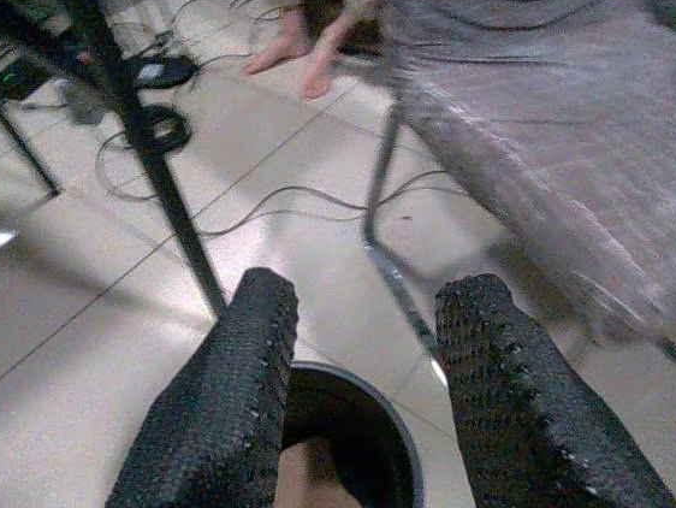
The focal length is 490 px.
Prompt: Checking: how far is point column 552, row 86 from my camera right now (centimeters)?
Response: 56.2

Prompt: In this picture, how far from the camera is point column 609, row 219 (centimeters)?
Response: 42.2

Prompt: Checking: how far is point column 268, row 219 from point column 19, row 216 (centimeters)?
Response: 54.3

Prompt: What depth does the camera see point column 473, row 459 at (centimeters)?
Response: 8.6

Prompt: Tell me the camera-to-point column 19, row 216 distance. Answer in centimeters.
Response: 104.1

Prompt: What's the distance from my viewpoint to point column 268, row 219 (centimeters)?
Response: 100.9

